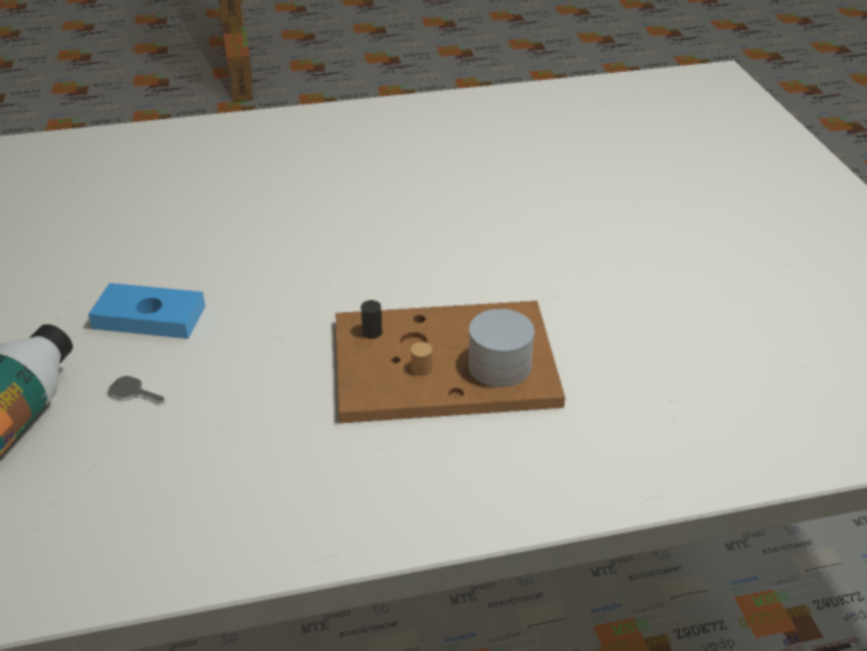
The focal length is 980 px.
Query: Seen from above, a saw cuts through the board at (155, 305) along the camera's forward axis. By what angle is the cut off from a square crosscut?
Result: 9°
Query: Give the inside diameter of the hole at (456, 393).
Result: 1.2 cm
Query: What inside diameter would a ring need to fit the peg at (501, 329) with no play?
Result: 4.9 cm
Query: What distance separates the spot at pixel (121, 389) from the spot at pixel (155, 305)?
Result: 9.8 cm
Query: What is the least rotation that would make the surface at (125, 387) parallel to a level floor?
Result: 1°
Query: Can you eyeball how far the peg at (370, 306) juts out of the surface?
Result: 2.7 cm
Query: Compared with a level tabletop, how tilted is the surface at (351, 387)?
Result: 0°
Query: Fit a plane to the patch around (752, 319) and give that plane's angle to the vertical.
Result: 90°
